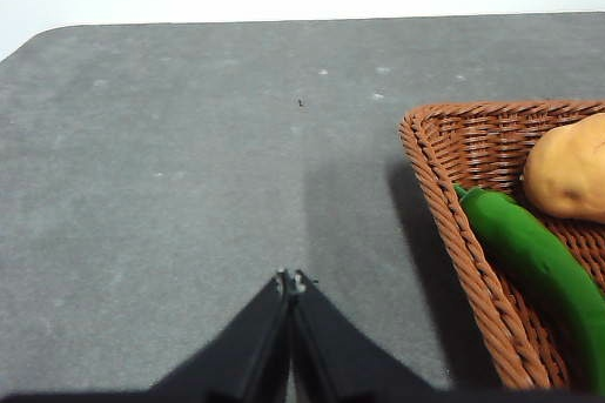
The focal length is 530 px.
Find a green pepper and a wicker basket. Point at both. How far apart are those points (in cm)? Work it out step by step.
Green pepper: at (540, 264), depth ~ 25.8 cm
Wicker basket: at (466, 143), depth ~ 36.2 cm
Difference in the image plane ~ 6.6 cm
Depth difference = 36.2 - 25.8 = 10.4 cm
Distance = sqrt(difference in the image plane**2 + depth difference**2) = sqrt(6.6**2 + 10.4**2) = 12.3 cm
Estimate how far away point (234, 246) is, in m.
0.336
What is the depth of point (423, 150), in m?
0.307
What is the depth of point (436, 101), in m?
0.516
